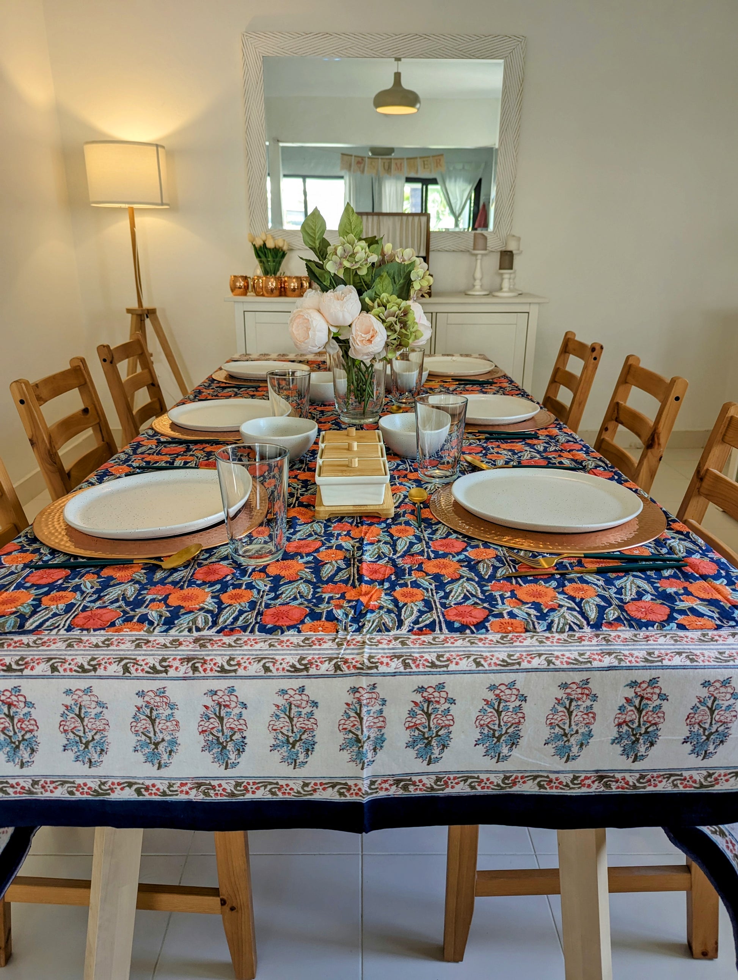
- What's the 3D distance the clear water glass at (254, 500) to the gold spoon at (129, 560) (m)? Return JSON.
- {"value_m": 0.178}
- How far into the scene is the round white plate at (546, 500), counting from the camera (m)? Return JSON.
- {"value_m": 1.373}
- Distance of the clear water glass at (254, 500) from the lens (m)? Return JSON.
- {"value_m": 1.215}
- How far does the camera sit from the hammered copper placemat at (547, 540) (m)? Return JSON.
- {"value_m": 1.245}
